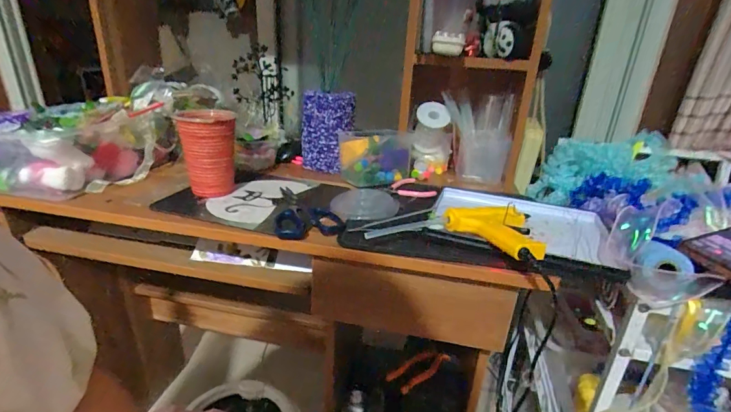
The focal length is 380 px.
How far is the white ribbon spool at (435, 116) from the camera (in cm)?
74.4
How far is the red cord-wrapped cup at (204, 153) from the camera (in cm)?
59.0
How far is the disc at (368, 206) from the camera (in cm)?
58.5
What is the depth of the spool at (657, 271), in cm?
41.3
